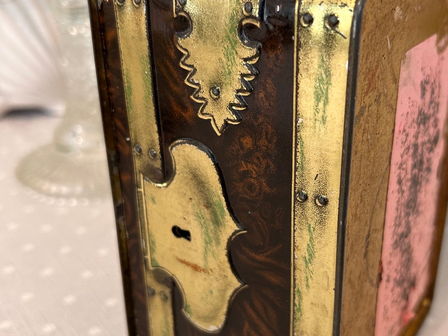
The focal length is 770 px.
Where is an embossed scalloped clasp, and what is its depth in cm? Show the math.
Pixel: (193, 235)
Endpoints: (177, 141), (211, 332)
Span in pixels = sqrt((211 - 177)^2 + (332 - 141)^2) = 194 px
True span ≈ 6.3 cm
Depth = focal length * true span / span in pixels = 770 * 6.3 / 194 = 25.0 cm
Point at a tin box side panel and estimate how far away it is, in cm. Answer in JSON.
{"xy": [372, 161], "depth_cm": 22.7}
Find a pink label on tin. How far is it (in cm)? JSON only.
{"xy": [412, 188], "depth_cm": 27.2}
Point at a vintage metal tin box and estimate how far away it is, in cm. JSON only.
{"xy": [279, 170], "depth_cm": 22.3}
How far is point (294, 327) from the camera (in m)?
0.24
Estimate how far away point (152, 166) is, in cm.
24.7
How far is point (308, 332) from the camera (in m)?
0.24
